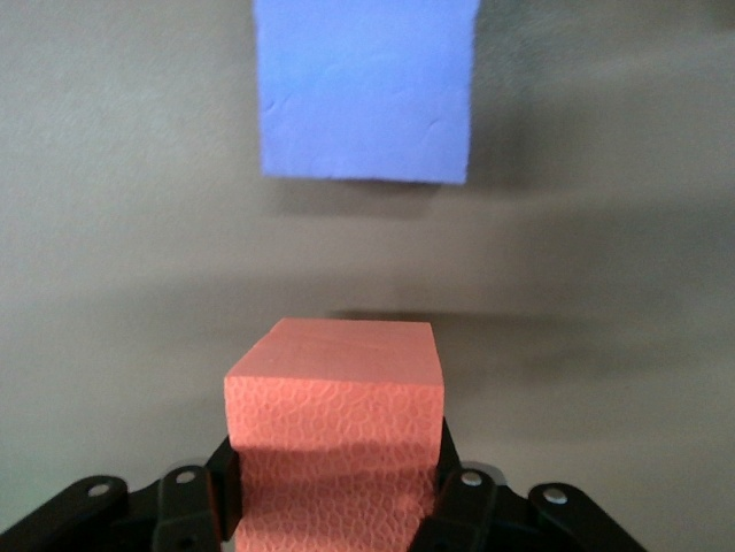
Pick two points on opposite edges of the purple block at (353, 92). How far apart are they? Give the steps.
Real size ≈ 6.7 cm
Endpoints: (258, 92), (470, 92)
Apparent size = 470 − 258 = 212 px
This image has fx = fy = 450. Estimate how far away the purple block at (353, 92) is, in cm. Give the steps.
Depth = focal length × real size ÷ apparent size = 450 × 6.7 ÷ 212 = 14.2 cm
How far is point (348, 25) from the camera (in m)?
0.135
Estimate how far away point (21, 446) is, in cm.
23.5
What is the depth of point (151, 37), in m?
0.177
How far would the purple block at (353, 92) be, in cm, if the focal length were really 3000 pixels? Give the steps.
Depth = focal length × real size ÷ apparent size = 3000 × 6.7 ÷ 212 = 94.8 cm
